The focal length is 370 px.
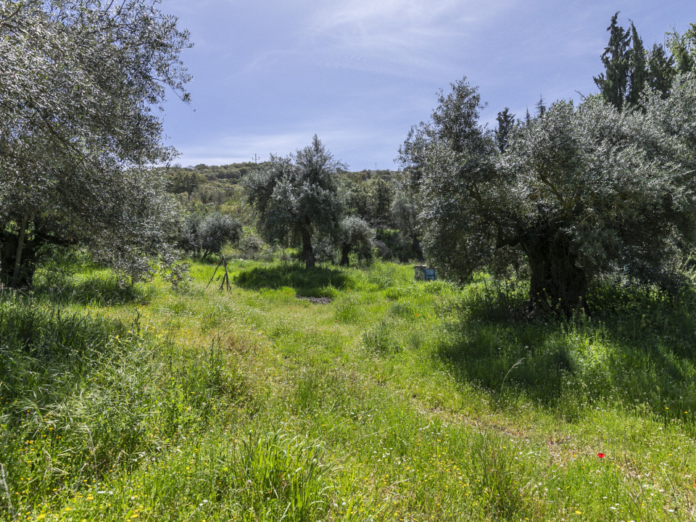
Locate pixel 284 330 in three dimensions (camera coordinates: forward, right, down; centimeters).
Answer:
(926, -155, 173)

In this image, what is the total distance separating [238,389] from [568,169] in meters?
7.39

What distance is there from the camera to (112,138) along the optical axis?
647cm

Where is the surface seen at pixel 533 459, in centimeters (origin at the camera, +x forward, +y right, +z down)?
(383, 198, 211)

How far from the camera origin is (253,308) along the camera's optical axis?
11732 millimetres

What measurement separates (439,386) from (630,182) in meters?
5.37

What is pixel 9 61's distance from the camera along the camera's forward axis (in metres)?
4.06

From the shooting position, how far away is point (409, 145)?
42.5 ft

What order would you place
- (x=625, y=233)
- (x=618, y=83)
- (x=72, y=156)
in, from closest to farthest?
(x=72, y=156)
(x=625, y=233)
(x=618, y=83)

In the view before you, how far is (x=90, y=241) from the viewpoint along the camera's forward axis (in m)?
6.93

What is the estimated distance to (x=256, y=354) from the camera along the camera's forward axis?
21.8 ft

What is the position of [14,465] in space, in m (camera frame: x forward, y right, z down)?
(2.80, -2.38, 1.47)

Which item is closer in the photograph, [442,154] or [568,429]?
[568,429]

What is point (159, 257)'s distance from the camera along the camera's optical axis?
799 centimetres

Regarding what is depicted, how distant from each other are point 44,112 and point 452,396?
23.1 ft

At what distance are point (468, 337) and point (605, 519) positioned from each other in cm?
526

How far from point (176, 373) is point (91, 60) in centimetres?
463

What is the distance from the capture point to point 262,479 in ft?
8.89

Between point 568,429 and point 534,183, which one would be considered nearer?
point 568,429

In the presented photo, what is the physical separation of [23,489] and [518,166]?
8894 millimetres

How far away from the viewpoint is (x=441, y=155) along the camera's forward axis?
8826 millimetres

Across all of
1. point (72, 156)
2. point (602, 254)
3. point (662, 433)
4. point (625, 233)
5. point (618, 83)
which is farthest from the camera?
point (618, 83)

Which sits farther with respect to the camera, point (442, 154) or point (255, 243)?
point (255, 243)
